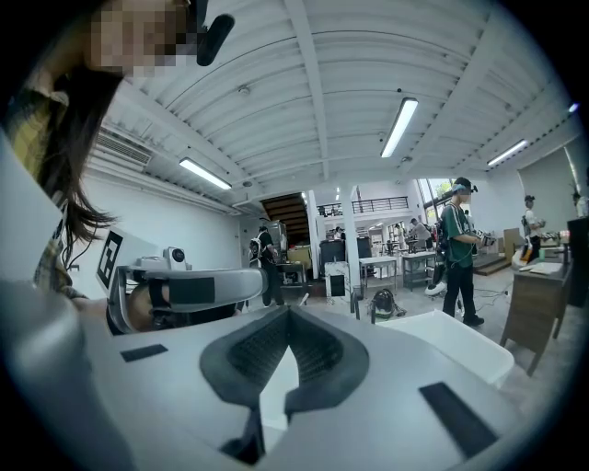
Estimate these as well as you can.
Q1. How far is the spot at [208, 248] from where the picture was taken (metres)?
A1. 3.36

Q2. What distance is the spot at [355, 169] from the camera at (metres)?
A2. 2.89

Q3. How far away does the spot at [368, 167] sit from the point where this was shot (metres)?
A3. 2.80

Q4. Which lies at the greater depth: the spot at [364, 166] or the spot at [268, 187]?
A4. spot at [268, 187]

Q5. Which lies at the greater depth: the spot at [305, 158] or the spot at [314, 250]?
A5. spot at [314, 250]

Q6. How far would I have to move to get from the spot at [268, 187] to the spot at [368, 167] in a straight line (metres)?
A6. 2.48

